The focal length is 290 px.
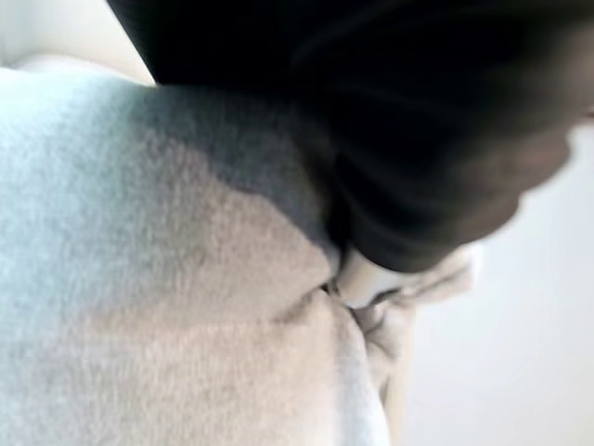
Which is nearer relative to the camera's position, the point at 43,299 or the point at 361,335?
the point at 43,299

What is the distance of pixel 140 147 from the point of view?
8.0 centimetres

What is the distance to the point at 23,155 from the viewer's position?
0.257 feet

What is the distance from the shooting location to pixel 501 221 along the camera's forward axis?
0.209 ft

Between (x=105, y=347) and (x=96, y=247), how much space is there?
1.14 inches

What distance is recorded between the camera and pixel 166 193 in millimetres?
82

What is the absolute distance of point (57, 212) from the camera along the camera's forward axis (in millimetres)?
80

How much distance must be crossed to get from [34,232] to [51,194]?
0.01 metres

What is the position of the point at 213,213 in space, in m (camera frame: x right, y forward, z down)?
(-0.025, 0.082, -0.008)

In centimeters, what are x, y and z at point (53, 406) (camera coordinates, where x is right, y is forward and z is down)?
(-6.9, 8.1, 4.6)

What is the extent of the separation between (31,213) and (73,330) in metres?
0.03

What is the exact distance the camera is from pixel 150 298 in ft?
0.28

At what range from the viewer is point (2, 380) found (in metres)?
0.08

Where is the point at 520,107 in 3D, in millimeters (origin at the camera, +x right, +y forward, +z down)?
(33, 44, -20)

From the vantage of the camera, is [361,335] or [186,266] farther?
[361,335]

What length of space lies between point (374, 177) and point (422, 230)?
1.6 cm

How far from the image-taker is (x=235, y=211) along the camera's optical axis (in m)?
0.08

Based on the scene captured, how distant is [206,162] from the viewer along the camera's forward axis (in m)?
0.08
